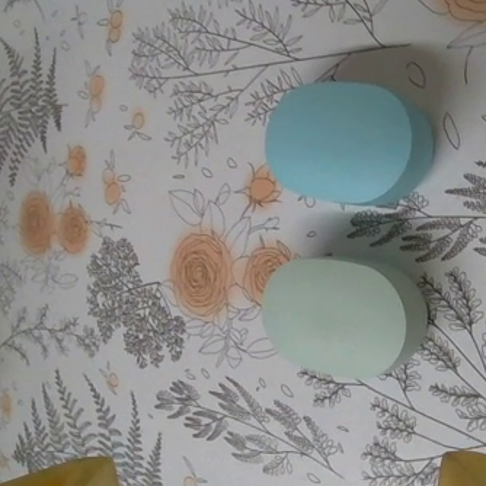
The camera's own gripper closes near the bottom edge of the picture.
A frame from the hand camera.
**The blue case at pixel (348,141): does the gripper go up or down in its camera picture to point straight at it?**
In image space, the end effector points at the blue case after moving up.

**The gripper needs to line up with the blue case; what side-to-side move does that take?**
Compared with the fingertips, the blue case sits off to the side by 2.5 centimeters to the right.

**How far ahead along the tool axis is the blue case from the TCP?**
The forward distance from the fingertips along the tool axis to the blue case is 11.8 centimeters.

